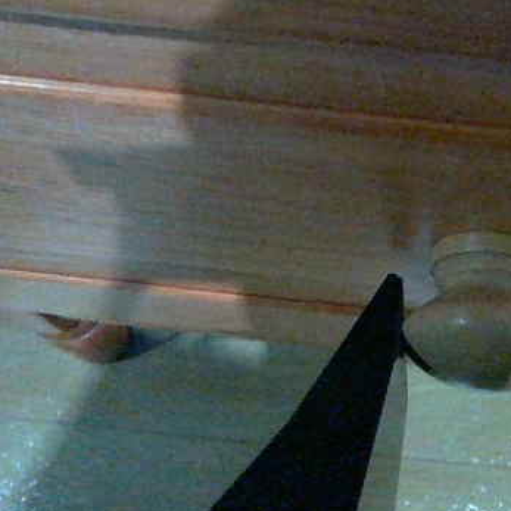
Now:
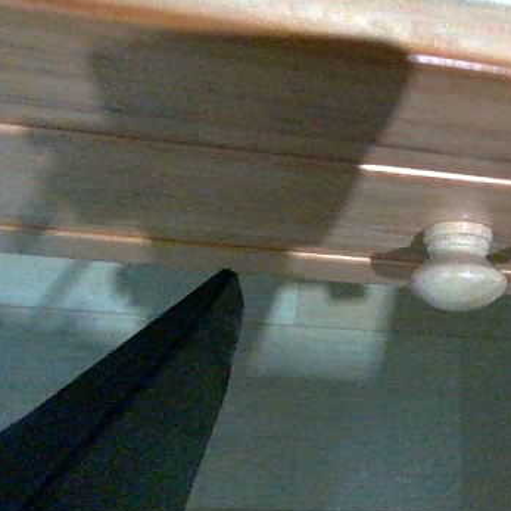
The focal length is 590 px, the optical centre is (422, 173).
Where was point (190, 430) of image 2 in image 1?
on the gripper
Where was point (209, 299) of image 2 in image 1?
on the gripper
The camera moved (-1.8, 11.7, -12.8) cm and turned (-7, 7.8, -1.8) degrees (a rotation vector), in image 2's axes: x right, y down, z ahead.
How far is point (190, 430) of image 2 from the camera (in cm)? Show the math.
Same point in image 1: it moves with the camera, so can't triangulate
Depth by eye: about 8.4 cm
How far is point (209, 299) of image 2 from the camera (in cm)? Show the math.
Same point in image 1: it moves with the camera, so can't triangulate
Depth by eye: about 8.9 cm
